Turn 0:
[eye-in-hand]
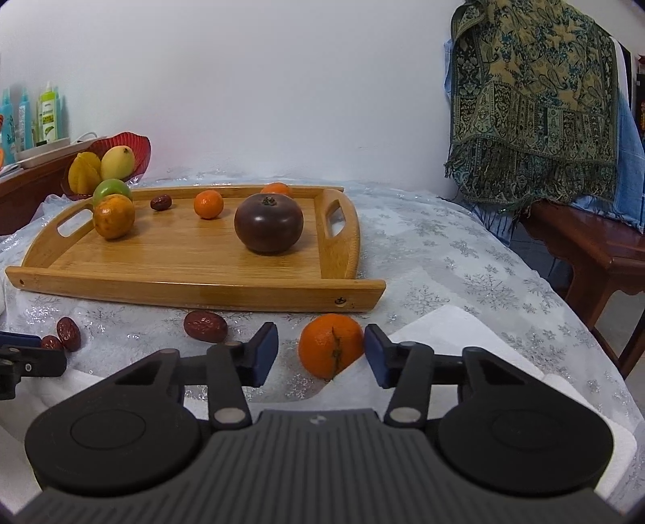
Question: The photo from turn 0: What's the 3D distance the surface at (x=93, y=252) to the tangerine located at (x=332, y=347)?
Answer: 11.2in.

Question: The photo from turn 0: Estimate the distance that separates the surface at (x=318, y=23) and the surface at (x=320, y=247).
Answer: 23.4in.

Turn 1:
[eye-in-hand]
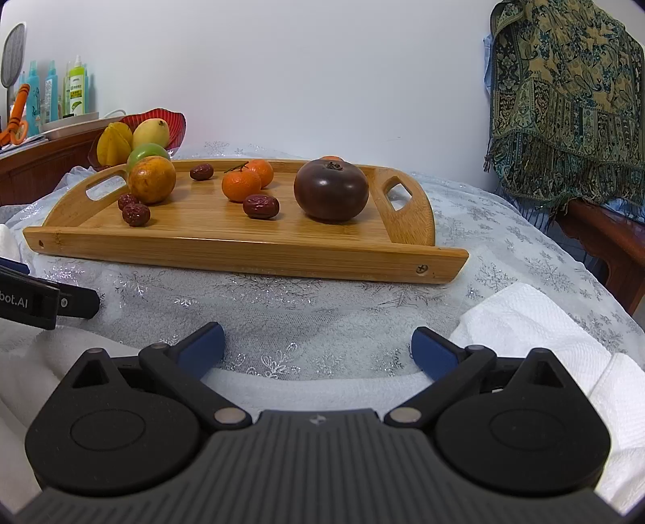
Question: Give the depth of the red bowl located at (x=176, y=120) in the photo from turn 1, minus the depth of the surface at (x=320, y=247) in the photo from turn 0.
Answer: 9.6in.

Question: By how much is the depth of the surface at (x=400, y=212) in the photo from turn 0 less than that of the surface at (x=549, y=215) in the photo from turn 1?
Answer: 3.2in.

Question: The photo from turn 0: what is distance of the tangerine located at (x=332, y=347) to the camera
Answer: 5.4in.

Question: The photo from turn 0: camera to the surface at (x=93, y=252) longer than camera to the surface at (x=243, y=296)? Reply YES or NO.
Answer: YES.

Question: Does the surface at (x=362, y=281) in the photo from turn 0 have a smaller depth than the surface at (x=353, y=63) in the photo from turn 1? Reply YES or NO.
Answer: YES.

